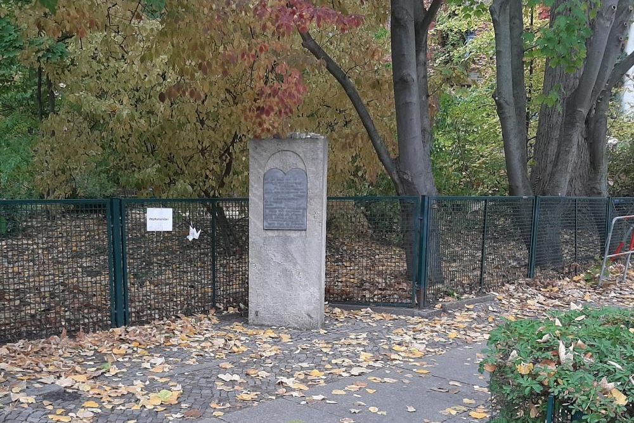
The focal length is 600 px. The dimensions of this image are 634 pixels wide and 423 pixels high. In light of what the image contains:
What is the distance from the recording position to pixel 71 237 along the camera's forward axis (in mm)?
6648

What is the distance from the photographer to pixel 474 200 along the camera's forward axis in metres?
9.42

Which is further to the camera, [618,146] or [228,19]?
[618,146]

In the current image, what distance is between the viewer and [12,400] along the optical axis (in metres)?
4.79

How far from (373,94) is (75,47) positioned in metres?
5.29

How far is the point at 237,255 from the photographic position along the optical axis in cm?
831

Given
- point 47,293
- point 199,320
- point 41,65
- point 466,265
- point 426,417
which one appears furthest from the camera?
point 41,65

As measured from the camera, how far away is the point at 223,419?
462 cm

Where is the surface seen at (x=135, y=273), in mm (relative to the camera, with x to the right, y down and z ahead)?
(-2220, 759, 7273)

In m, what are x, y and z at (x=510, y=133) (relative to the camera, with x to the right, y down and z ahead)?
(3.74, -1.50, 11.48)

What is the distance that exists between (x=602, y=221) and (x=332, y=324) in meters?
7.66

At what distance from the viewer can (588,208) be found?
39.9 feet

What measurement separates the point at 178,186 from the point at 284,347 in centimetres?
408

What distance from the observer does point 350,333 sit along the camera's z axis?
24.0 feet

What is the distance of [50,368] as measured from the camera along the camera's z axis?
559 centimetres

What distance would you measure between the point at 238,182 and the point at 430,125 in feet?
11.9

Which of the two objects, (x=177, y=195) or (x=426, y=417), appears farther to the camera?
(x=177, y=195)

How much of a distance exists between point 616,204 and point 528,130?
649 centimetres

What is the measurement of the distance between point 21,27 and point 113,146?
8.22 feet

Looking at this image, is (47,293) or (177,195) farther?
(177,195)

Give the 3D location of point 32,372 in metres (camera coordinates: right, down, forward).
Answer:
(-2.63, 1.48, 5.48)

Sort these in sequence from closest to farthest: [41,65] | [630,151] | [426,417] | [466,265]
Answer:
[426,417] → [466,265] → [41,65] → [630,151]

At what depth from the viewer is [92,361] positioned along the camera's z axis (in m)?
5.93
